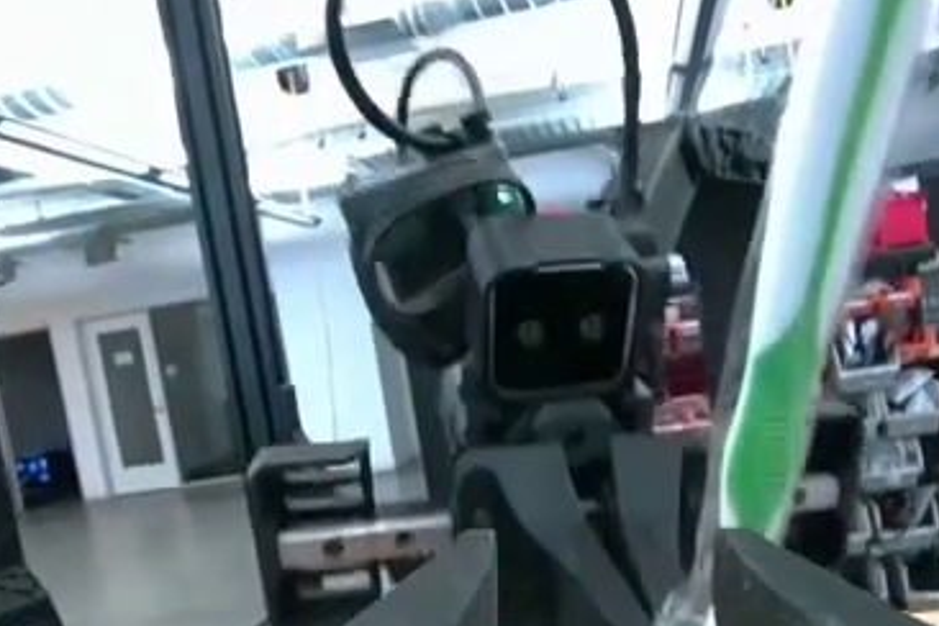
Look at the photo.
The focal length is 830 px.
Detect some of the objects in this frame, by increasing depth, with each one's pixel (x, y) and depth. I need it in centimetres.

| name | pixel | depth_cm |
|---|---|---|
| red plastic object | [901, 221] | 208.1 |
| white door | [129, 401] | 510.7 |

